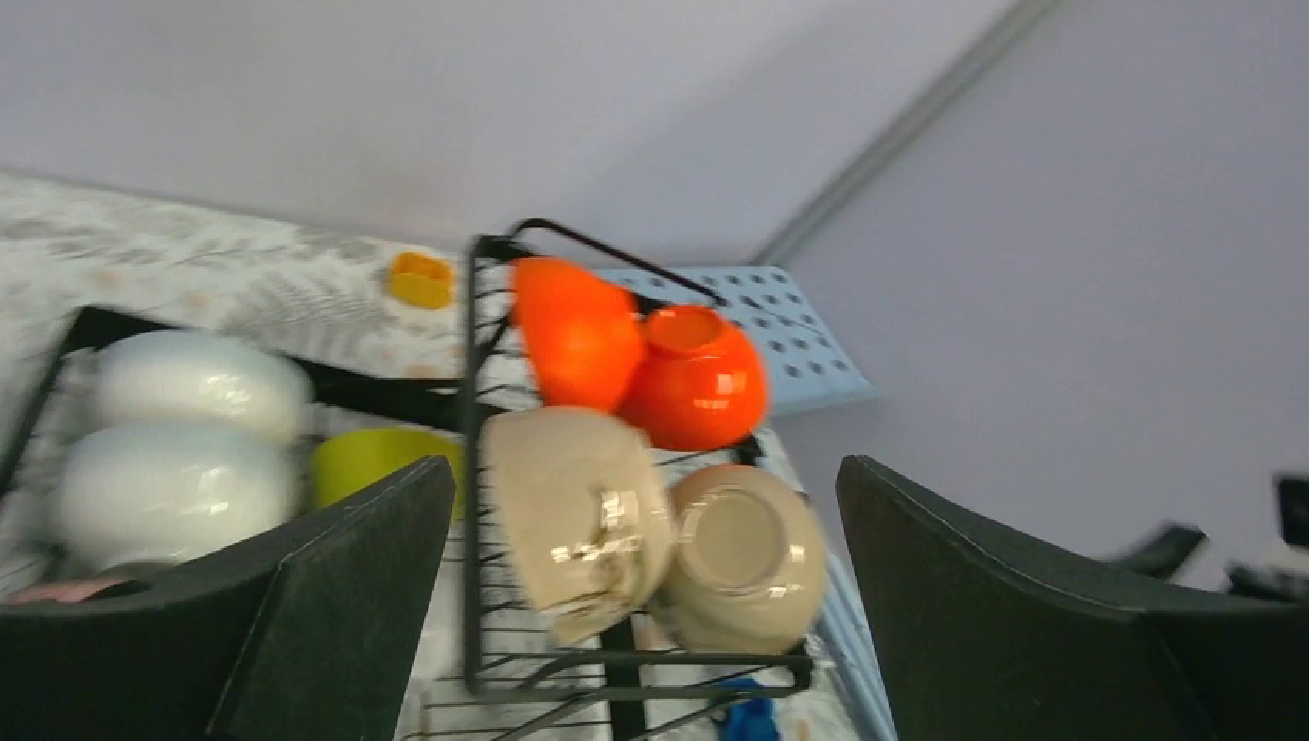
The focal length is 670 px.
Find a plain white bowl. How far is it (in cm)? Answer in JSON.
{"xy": [179, 374], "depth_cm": 38.1}
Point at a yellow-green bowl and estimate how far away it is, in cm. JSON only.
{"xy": [361, 456], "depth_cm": 43.6}
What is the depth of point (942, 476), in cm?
84.8
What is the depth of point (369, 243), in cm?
68.7
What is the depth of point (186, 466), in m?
0.353
